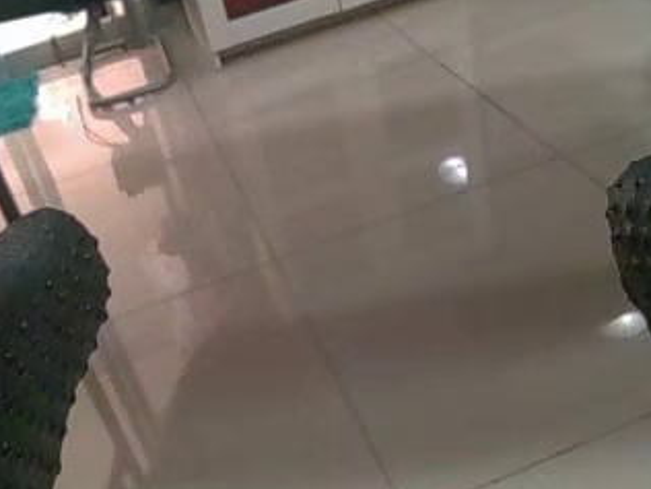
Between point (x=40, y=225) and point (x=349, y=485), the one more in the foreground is point (x=40, y=225).
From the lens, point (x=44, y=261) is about 8.4 cm away.
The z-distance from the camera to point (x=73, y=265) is 9.0 cm.
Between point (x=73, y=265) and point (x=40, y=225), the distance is 0.7 cm.
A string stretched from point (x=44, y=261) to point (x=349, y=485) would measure 94.5 cm.
